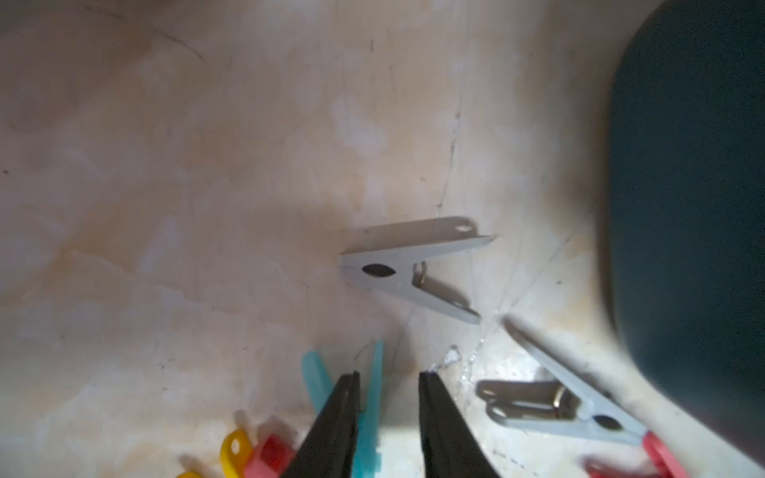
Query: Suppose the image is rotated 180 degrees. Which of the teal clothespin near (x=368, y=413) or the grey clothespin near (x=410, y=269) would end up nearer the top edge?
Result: The teal clothespin.
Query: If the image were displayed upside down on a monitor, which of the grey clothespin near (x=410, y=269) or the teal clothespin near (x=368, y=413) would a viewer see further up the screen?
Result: The teal clothespin.
